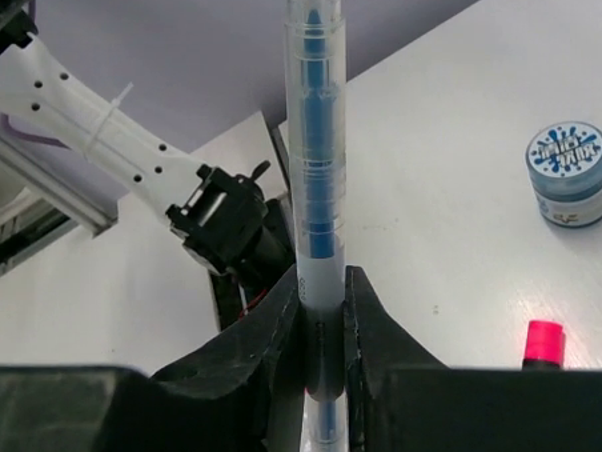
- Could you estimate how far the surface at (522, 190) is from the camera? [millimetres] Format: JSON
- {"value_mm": 489}
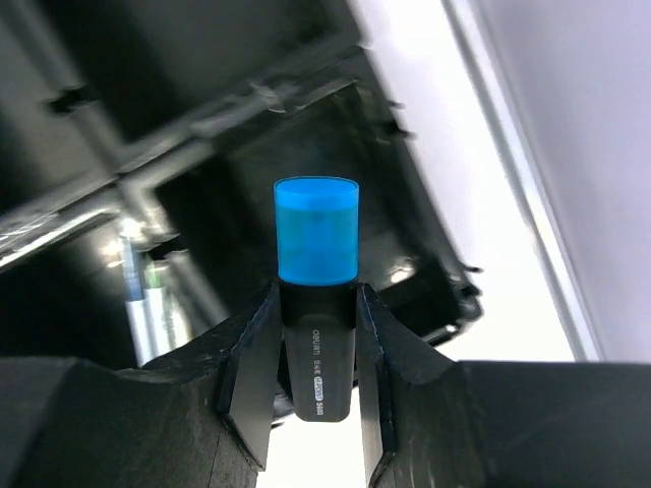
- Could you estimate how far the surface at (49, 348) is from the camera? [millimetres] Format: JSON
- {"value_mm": 232}
